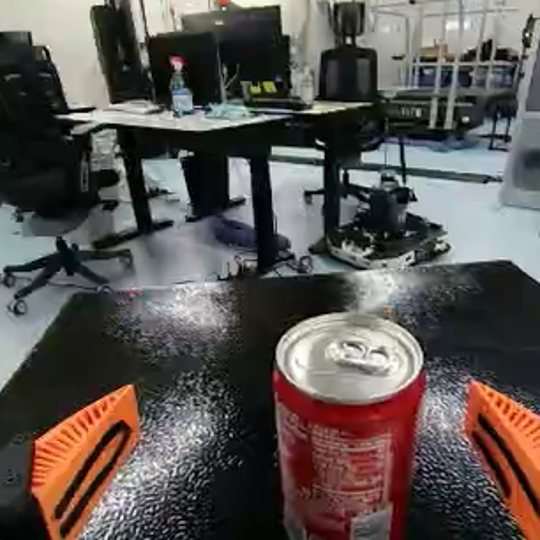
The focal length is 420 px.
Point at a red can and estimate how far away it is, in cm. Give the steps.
Position in the image: (346, 369)
Opposite edges: (279, 444), (413, 444)
Size in the image = 413 - 279 = 134 px
Actual size ~ 4.9 cm
Depth = focal length * actual size / size in the image = 420 * 4.9 / 134 = 15.4 cm
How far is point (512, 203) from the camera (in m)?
3.35
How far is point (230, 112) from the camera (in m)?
1.92
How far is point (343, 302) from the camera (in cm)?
39.3
